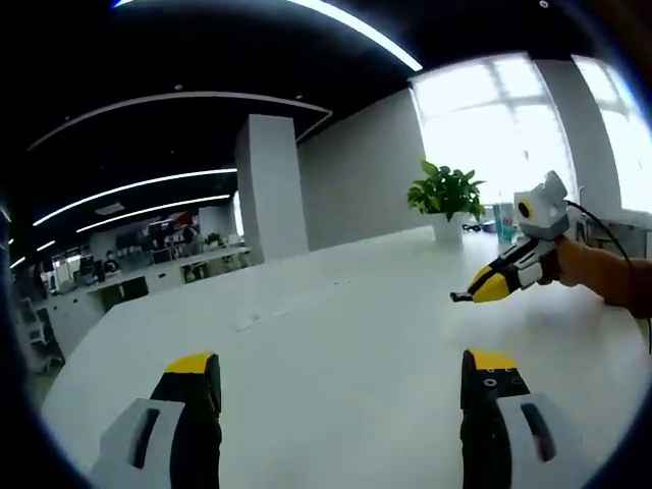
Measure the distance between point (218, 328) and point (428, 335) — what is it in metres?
0.328

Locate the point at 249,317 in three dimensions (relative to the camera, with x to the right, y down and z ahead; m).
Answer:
(-0.160, 0.109, 0.363)

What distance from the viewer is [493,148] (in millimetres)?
1597

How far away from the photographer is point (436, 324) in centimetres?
25.4

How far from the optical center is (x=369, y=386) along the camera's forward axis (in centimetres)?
17.0

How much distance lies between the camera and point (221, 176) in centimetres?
435.5

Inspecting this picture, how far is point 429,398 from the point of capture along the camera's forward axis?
0.456 ft

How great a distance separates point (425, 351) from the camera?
0.204 metres

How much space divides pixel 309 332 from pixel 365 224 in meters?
2.783

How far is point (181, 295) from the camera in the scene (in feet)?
1.814

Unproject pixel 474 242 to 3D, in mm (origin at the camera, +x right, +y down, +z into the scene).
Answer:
(552, -59, 738)

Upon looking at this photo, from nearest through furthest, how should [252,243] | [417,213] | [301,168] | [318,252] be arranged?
[318,252] → [417,213] → [252,243] → [301,168]

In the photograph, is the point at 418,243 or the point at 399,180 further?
the point at 399,180

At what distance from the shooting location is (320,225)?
3635 mm

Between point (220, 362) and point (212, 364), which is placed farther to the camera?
point (220, 362)

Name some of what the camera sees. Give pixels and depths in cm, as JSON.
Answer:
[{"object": "table", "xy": [336, 326], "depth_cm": 29.8}]

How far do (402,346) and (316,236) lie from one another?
3.596m

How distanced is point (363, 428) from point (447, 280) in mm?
359
